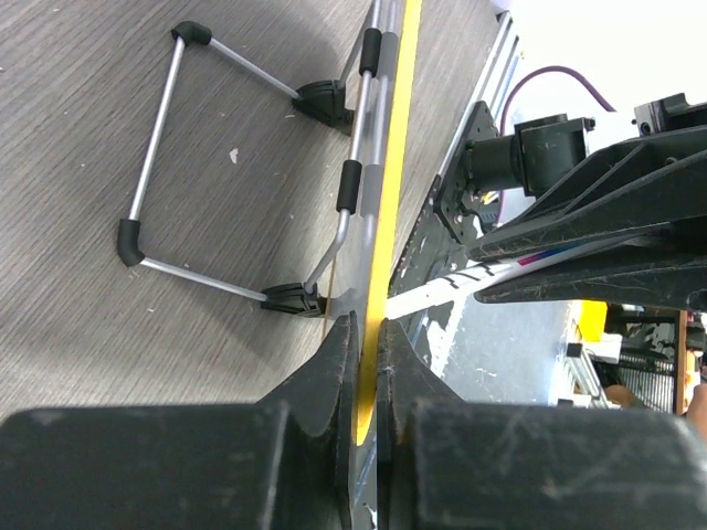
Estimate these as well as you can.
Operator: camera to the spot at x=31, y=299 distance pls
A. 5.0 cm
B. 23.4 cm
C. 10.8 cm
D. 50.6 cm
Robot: B.
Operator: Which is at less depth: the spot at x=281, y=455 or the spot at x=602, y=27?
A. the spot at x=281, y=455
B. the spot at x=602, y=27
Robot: A.
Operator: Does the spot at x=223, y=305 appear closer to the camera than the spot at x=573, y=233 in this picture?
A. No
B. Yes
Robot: A.
